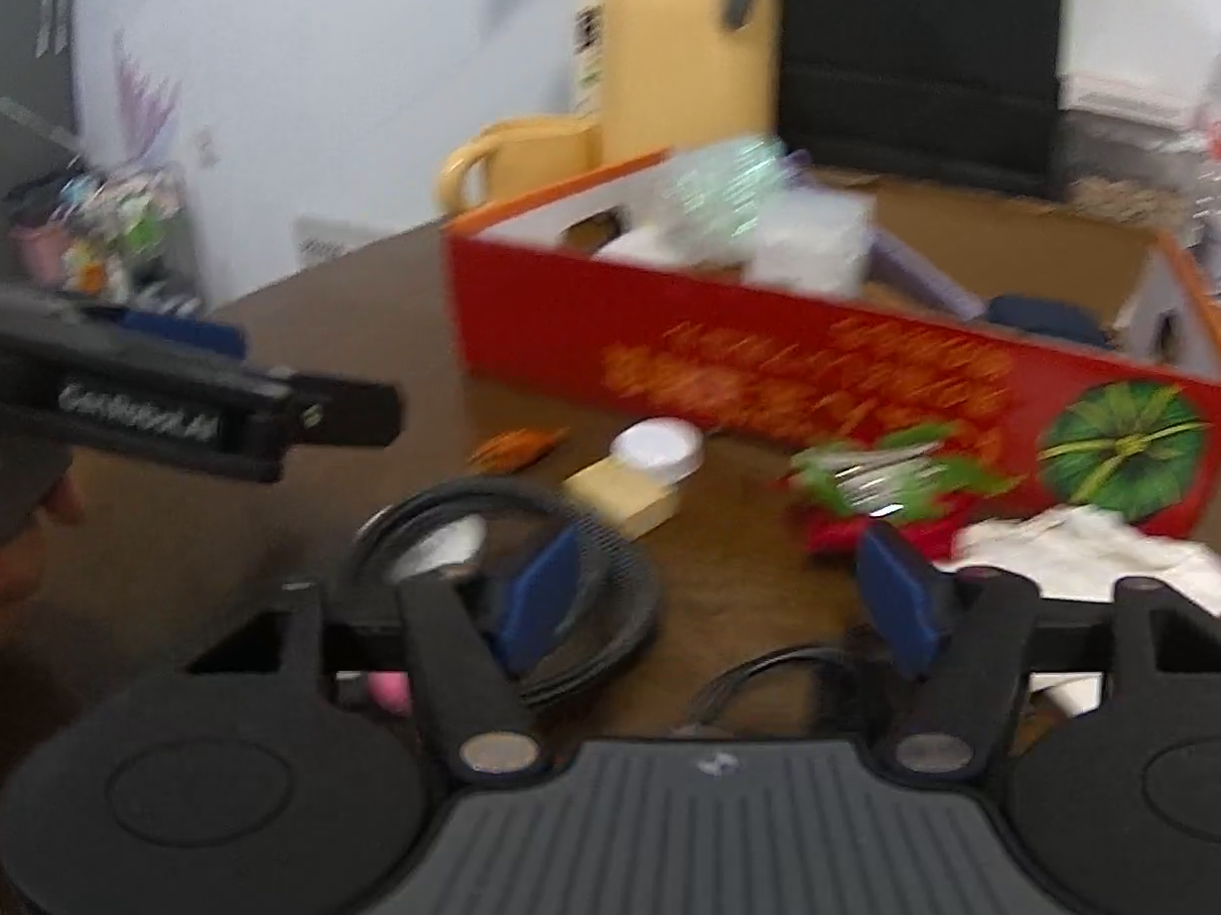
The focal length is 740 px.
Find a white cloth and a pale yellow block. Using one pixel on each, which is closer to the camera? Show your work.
White cloth: pixel (1073, 553), depth ≈ 21.2 cm
Pale yellow block: pixel (626, 498), depth ≈ 24.2 cm
Compare the depths: 21.2 < 24.2
Closer to the camera: white cloth
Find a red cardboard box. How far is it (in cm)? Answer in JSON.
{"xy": [1134, 427], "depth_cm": 22.0}
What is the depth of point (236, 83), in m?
1.18
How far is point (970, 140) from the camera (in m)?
0.57
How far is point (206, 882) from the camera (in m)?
0.03
